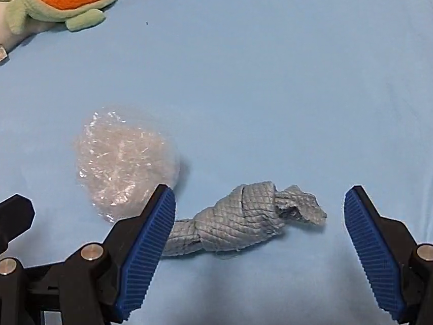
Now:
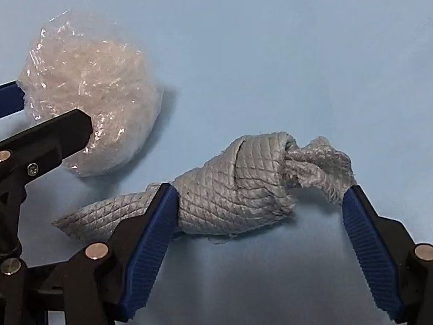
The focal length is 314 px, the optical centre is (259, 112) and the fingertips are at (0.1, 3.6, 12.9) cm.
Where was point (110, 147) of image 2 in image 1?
[138, 204]
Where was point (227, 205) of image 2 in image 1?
[238, 227]
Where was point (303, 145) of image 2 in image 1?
[282, 190]
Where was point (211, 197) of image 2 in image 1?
[226, 223]
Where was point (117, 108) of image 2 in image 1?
[144, 178]
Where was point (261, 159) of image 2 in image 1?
[260, 196]
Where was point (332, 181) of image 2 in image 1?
[305, 213]
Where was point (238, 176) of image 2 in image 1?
[244, 208]
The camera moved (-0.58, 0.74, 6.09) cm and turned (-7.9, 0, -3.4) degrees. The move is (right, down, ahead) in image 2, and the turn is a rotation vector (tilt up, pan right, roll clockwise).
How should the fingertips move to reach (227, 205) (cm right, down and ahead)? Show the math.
In image 1: (238, 227)
Lens distortion: too large to triangulate
Depth by eye ≈ 11.0 cm
Right of the camera ≈ -1.2 cm
Down from the camera ≈ 3.4 cm
Offset = (right, down, depth) − fingertips = (-1.2, 3.4, 11.0) − (0.1, 3.6, 12.9) = (-1.3, -0.2, -1.9) cm
Would the fingertips close on that exact spot? yes
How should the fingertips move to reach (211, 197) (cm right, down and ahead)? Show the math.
In image 1: (226, 223)
Lens distortion: too large to triangulate
Depth by eye ≈ 11.2 cm
Right of the camera = (x − centre x) × depth / focal length = (211 − 259) × 11.2 / 314 = -1.7 cm
Down from the camera = (y − centre y) × depth / focal length = (197 − 112) × 11.2 / 314 = 3.0 cm
Offset = (right, down, depth) − fingertips = (-1.7, 3.0, 11.2) − (0.1, 3.6, 12.9) = (-1.8, -0.6, -1.7) cm
Would the fingertips close on that exact spot? yes
